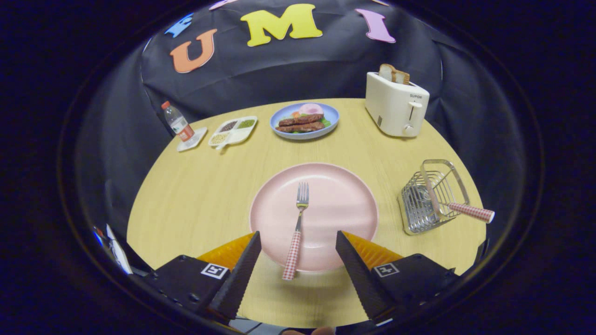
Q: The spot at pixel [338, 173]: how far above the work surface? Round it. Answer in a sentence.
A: Its height is 2cm.
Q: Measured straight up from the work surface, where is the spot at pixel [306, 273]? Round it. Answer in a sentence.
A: It's 0cm up.
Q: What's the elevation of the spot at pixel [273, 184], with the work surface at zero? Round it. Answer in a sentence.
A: Its height is 2cm.
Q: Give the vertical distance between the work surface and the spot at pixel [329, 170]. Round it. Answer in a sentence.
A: Its height is 2cm.
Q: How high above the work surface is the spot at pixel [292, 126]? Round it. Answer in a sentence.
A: It's 3cm up.
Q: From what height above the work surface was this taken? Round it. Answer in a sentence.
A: It's 24cm up.
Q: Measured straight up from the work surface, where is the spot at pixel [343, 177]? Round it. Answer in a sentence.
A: Its height is 2cm.
